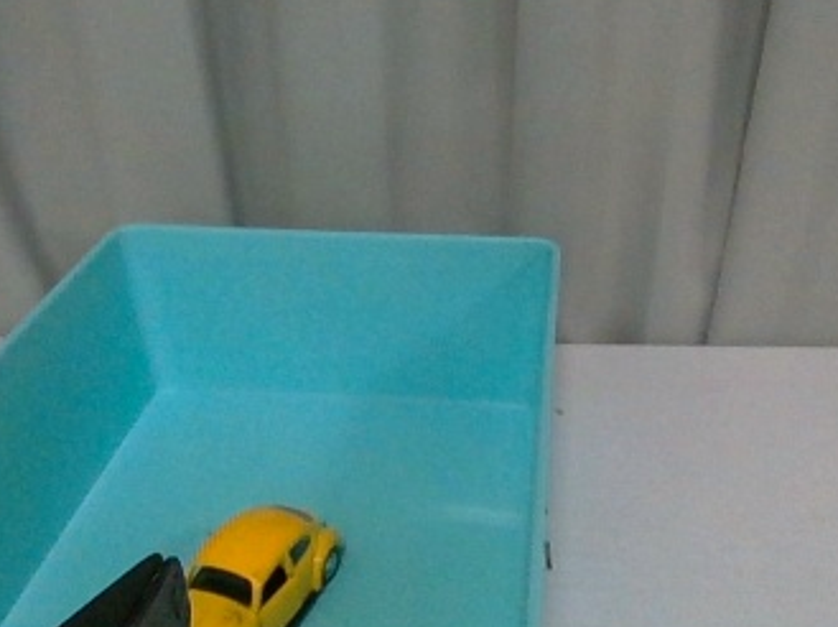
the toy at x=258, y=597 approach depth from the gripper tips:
21 cm
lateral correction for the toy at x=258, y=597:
Left
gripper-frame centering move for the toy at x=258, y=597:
Left: 10 cm and down: 20 cm
